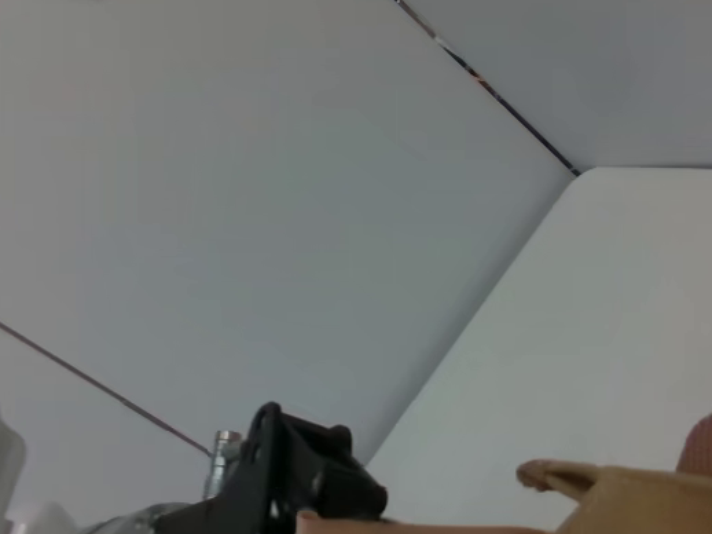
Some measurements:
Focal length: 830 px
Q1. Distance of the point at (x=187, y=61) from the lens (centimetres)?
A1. 66.5

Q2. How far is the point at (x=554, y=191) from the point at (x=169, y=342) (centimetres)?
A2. 38.2

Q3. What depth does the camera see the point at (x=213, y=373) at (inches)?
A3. 27.6

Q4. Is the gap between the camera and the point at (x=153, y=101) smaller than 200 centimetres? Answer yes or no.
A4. yes

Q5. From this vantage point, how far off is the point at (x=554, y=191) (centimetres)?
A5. 79.2

